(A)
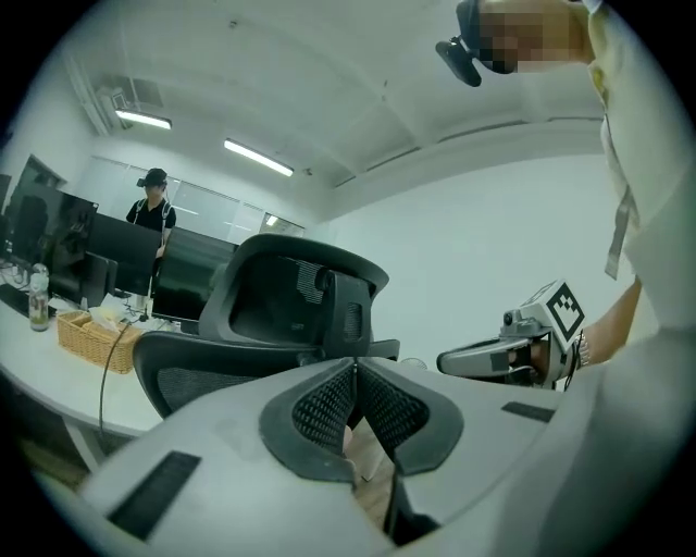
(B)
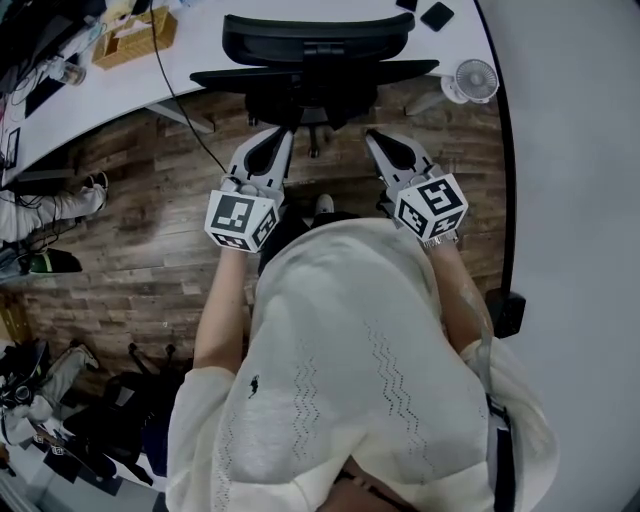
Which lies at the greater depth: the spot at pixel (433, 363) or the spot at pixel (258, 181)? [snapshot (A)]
That would be the spot at pixel (258, 181).

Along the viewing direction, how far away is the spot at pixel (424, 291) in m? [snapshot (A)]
About 1.51 m.

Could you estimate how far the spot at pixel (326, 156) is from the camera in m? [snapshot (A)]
The camera is 2.80 m from the spot at pixel (326, 156).

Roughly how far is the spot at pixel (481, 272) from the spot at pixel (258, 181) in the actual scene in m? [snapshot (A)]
Best guess: 3.64 m.

